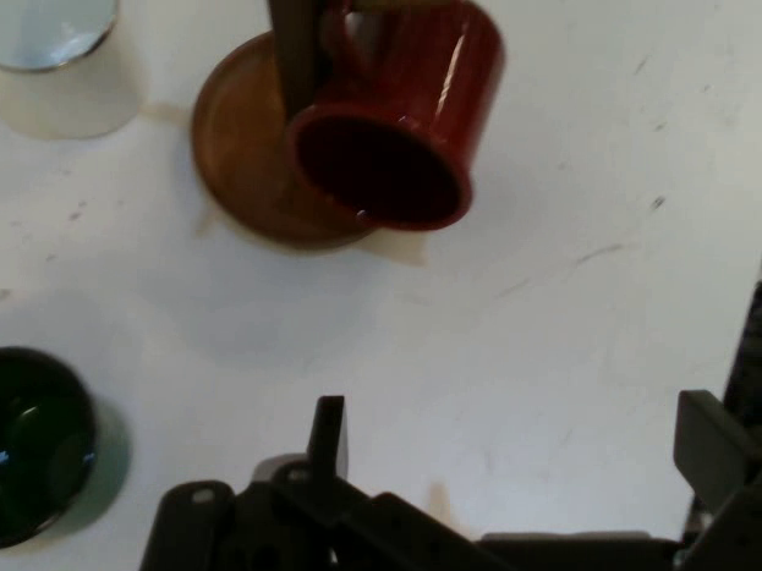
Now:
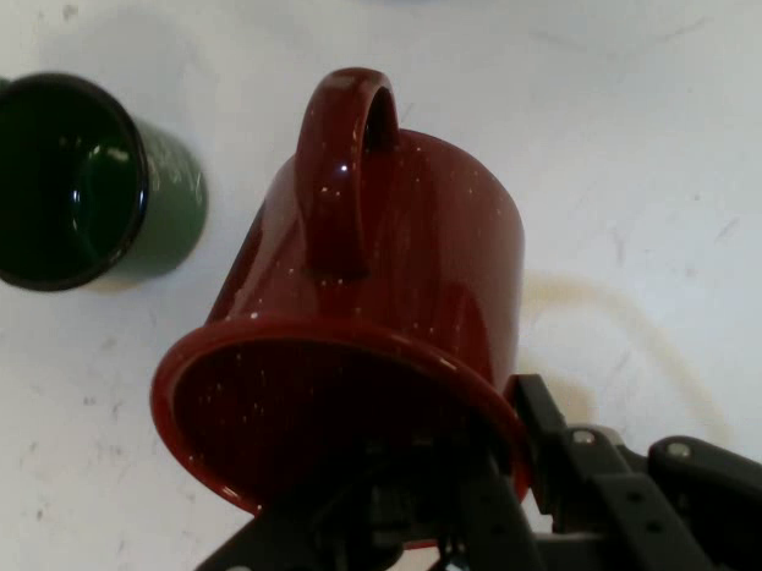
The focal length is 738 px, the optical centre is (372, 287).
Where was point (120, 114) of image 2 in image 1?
[72, 378]
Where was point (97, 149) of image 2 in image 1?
[30, 410]
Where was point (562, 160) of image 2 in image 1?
[436, 394]
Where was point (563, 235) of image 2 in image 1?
[445, 455]
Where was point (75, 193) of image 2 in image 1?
[1, 455]
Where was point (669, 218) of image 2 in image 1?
[524, 435]
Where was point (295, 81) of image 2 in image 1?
[212, 343]
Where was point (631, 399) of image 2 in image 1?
out of view
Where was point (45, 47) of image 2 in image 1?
out of view
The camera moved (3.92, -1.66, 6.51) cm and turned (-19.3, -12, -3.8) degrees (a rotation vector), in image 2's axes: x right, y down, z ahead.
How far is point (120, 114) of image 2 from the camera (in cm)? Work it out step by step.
In image 1: (72, 378)
Lens distortion: small
With the camera's turn undone = (72, 378) rotated by (19.3, 12, 3.8) degrees = (241, 113)
Parallax in x = 241 - 120 = 121 px
Pixels from centre = 241 - 372 = -131 px
Depth = (focal length * move right - pixels from centre * move ahead) / parallax = (738 * 3.92 - (-131) * 6.51) / 121 = (2892.96 - (-852.81)) / 121 = 3745.77 / 121 = 31.0 cm
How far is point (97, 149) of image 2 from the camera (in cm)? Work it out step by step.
In image 1: (30, 410)
Lens distortion: small
With the camera's turn undone = (30, 410) rotated by (19.3, 12, 3.8) degrees = (204, 142)
Parallax in x = 204 - 97 = 107 px
Pixels from centre = 204 - 372 = -168 px
Depth = (focal length * move right - pixels from centre * move ahead) / parallax = (738 * 3.92 - (-168) * 6.51) / 107 = (2892.96 - (-1093.68)) / 107 = 3986.64 / 107 = 37.3 cm
